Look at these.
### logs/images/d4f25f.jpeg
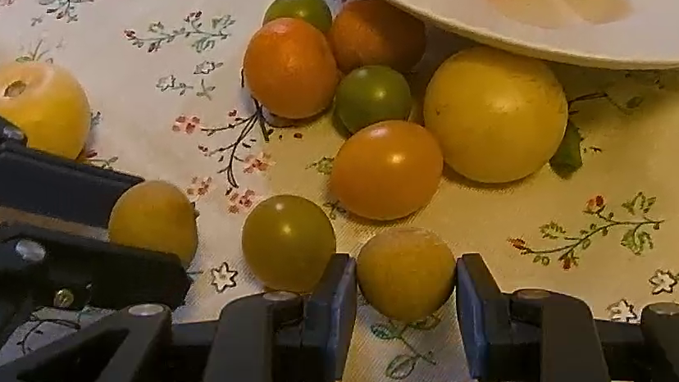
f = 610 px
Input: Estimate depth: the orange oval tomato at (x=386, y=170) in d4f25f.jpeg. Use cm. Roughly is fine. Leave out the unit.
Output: 19
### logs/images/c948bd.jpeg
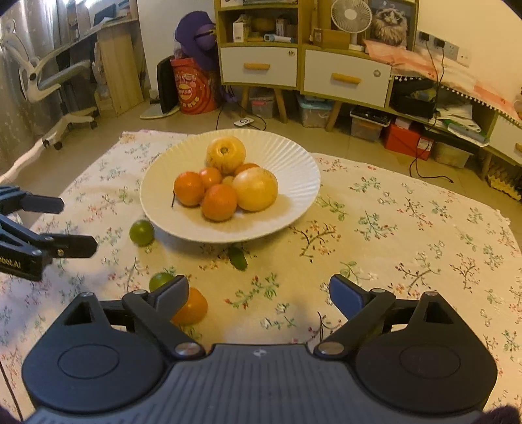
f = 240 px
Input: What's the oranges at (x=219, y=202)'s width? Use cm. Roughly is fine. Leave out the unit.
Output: 4
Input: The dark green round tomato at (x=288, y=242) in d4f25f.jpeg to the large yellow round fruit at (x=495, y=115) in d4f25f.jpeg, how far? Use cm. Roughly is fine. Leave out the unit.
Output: 8
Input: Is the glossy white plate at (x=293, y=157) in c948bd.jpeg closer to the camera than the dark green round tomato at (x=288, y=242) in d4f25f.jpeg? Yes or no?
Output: no
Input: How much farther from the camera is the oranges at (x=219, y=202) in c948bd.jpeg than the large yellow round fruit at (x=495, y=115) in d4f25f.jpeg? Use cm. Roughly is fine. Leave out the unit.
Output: 3
